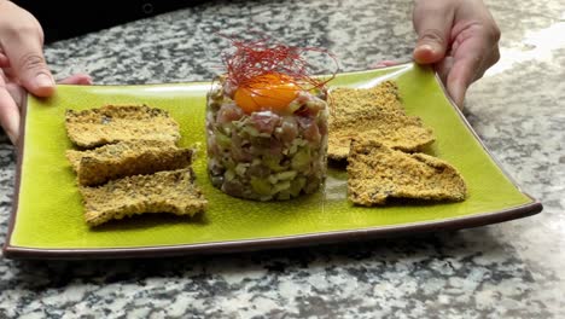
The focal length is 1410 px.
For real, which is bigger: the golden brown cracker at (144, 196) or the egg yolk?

the golden brown cracker

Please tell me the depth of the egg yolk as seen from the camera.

86.1 centimetres

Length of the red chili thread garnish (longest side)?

7.5 centimetres

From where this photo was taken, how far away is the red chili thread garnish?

93.3 centimetres

